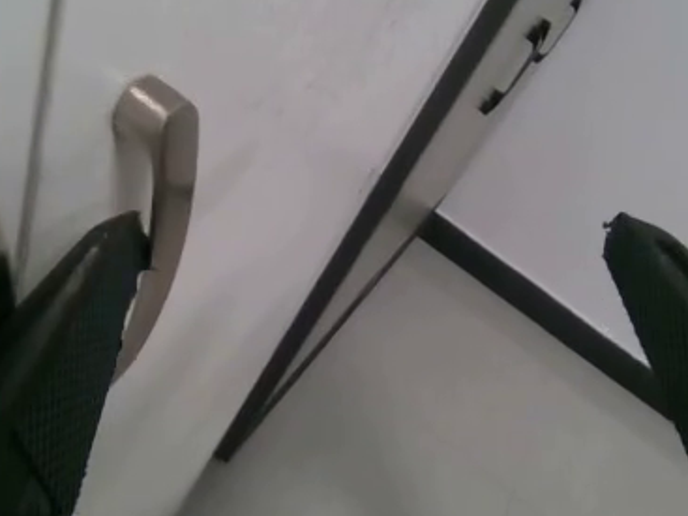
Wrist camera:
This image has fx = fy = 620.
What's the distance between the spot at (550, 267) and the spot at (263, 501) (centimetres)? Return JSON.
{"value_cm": 61.8}
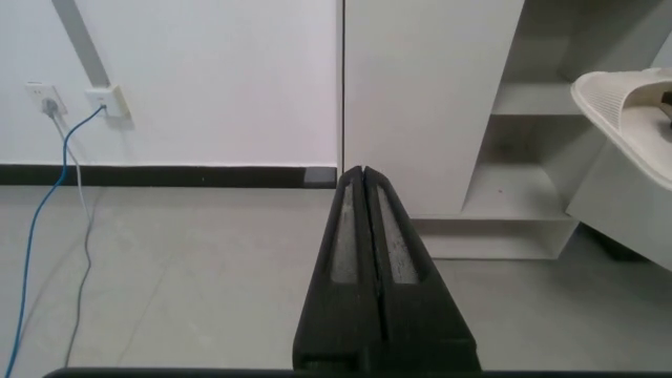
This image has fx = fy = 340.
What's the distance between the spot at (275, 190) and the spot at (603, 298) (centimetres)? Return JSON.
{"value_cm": 70.9}
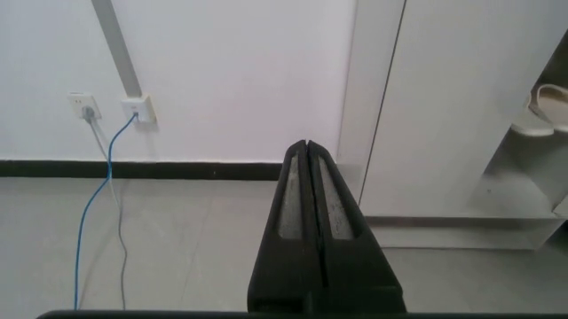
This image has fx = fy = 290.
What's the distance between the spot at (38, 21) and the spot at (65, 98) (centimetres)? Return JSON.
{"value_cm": 16.9}
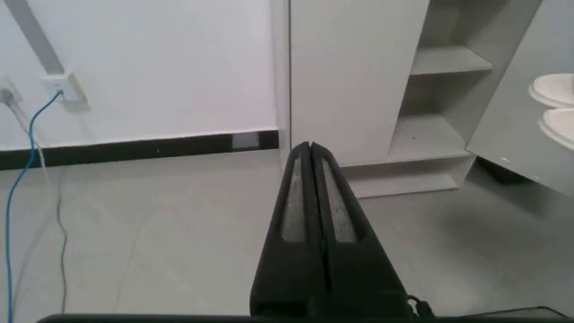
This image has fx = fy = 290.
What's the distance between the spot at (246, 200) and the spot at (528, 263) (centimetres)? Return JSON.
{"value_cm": 62.8}
